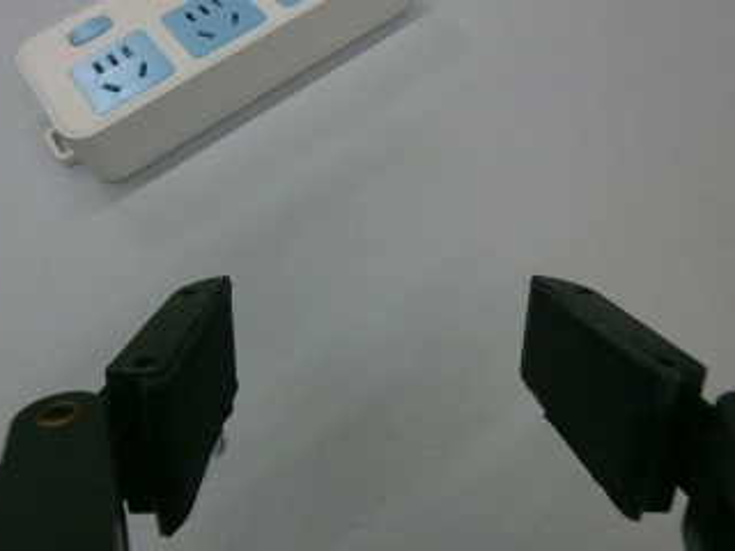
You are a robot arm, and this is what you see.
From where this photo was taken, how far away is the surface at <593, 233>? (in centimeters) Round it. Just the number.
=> 18
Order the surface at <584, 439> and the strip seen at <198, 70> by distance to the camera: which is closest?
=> surface at <584, 439>
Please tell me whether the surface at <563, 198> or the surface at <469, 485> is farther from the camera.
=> surface at <563, 198>
